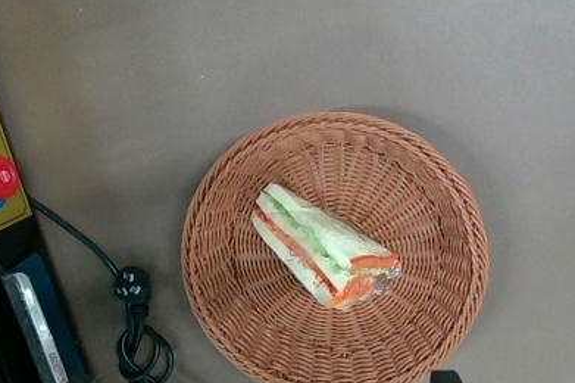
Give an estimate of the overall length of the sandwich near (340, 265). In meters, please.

0.147 m.

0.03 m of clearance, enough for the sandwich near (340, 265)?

No.

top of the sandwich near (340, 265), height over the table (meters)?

0.085 m.

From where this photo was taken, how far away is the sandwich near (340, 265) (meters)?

0.506 m.

